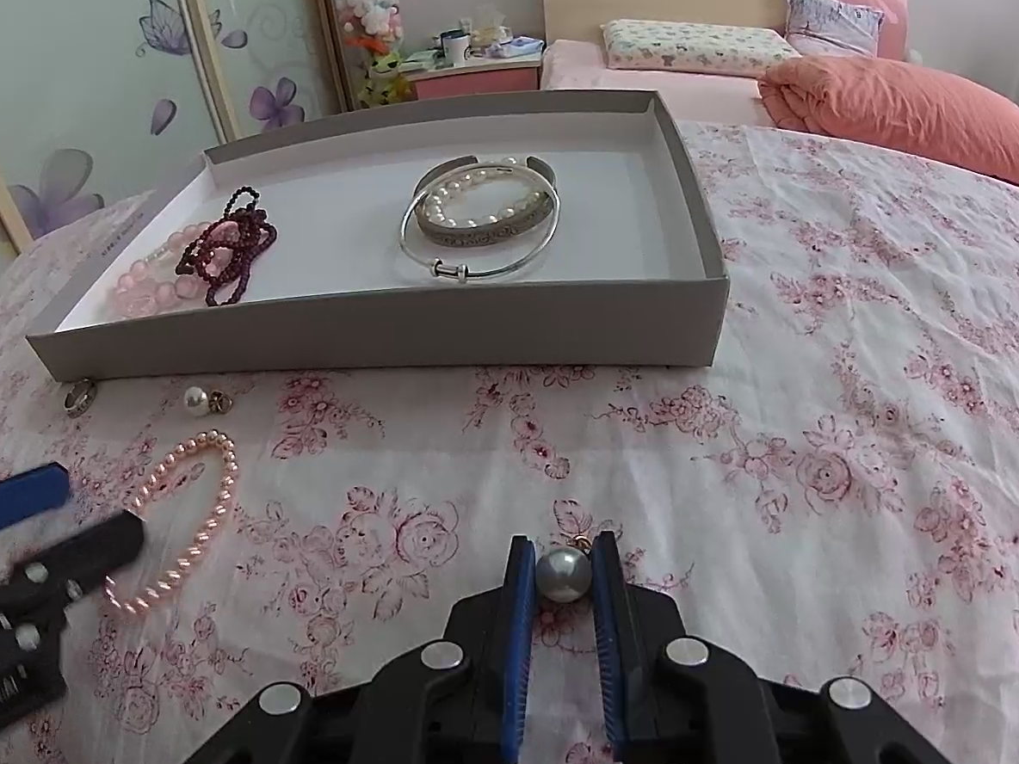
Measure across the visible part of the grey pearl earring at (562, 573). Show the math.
Actual span ≈ 1.4 cm
Edge pixels: (561, 545), (565, 603)
Span in the image = sqrt((565 - 561)^2 + (603 - 545)^2) = 58 px
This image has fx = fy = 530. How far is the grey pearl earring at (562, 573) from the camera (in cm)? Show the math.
Distance = focal length * actual span / span in the image = 530 * 1.4 / 58 = 12.8 cm
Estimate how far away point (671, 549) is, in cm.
13.2
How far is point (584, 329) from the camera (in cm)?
15.8
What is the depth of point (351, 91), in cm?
180.8
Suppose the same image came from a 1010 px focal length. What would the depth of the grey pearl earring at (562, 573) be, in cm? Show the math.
Distance = focal length * actual span / span in the image = 1010 * 1.4 / 58 = 24.4 cm
